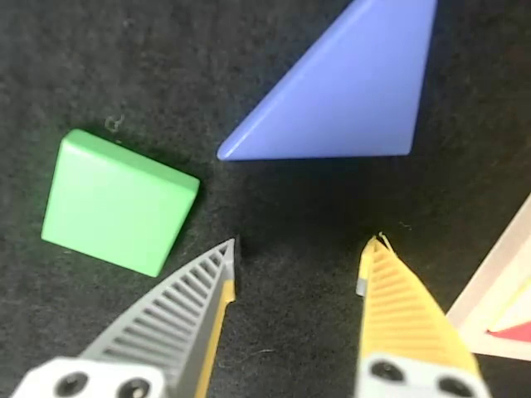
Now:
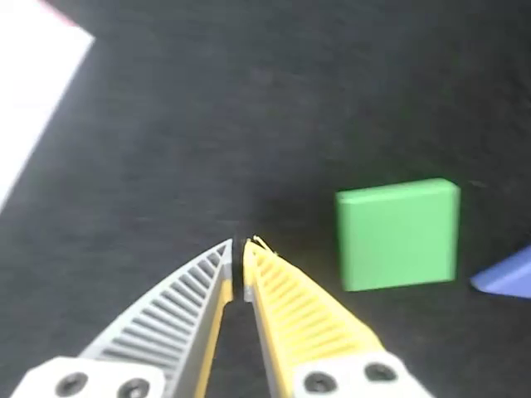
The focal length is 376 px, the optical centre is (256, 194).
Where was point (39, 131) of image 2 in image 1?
out of view
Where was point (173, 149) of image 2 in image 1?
out of view
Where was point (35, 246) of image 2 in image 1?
out of view
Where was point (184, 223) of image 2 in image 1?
out of view
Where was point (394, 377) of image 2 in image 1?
on the gripper
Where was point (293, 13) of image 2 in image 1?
out of view
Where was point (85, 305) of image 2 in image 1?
out of view
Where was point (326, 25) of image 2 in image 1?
out of view
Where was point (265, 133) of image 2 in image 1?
out of view
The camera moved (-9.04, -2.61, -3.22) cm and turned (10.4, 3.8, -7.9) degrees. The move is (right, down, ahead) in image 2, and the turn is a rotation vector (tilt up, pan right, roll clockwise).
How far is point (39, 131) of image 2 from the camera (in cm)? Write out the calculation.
Match in image 1: out of view, so can't triangulate
Depth ~ 11.8 cm
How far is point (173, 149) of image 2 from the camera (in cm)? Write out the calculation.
Match in image 1: out of view, so can't triangulate
Depth ~ 11.9 cm
